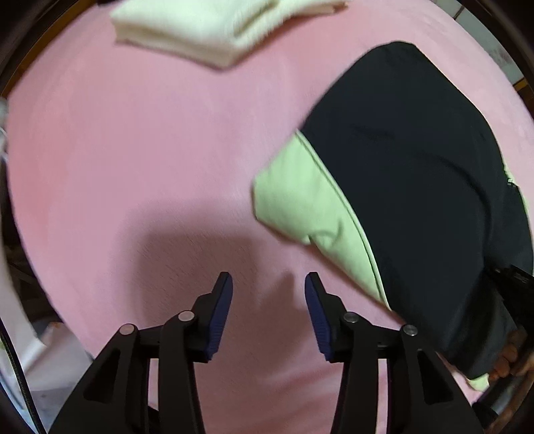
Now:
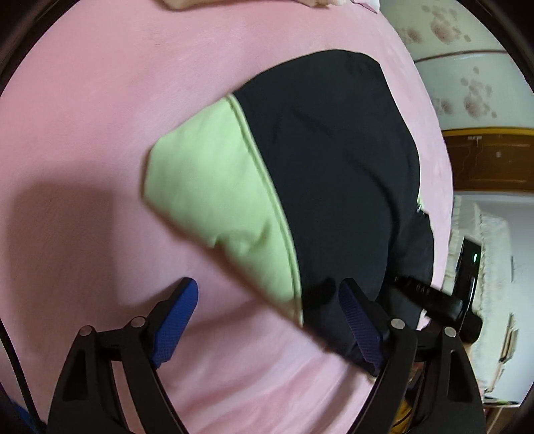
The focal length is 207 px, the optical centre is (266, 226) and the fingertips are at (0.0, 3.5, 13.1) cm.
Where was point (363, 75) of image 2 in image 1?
[406, 63]
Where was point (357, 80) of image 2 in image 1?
[402, 71]
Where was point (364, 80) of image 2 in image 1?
[408, 68]
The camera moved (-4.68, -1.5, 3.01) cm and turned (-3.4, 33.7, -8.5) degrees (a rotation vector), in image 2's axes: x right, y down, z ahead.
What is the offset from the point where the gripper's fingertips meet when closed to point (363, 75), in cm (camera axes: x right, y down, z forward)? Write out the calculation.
In image 1: (406, 63)
Lens distortion: too large to triangulate
Depth ≈ 16.8 cm
Right of the camera ≈ 11.1 cm
Down from the camera ≈ -17.2 cm
From the fingertips = (right, down, depth) - fingertips = (11.1, -17.2, 16.8) - (0.0, 3.5, 13.1) = (11.1, -20.7, 3.7) cm
If I closed now, would that point be between the fingertips? no
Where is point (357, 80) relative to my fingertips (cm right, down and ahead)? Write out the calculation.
In image 1: (402, 71)
Lens distortion: too large to triangulate
Depth ≈ 16.0 cm
Right of the camera ≈ 9.6 cm
Down from the camera ≈ -15.3 cm
From the fingertips = (right, down, depth) - fingertips = (9.6, -15.3, 16.0) - (0.0, 3.5, 13.1) = (9.6, -18.8, 2.9) cm
If I closed now, would that point be between the fingertips? no
